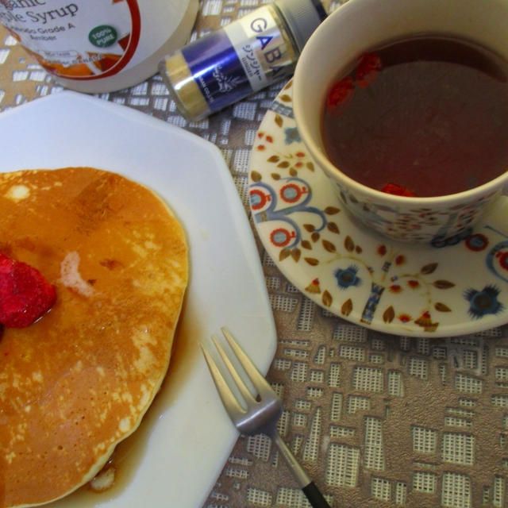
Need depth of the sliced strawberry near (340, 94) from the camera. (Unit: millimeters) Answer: 339mm
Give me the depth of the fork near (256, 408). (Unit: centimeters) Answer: 35.6cm
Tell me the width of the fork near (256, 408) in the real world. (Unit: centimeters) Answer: 2.3cm
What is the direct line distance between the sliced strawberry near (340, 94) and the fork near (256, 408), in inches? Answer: 5.8in
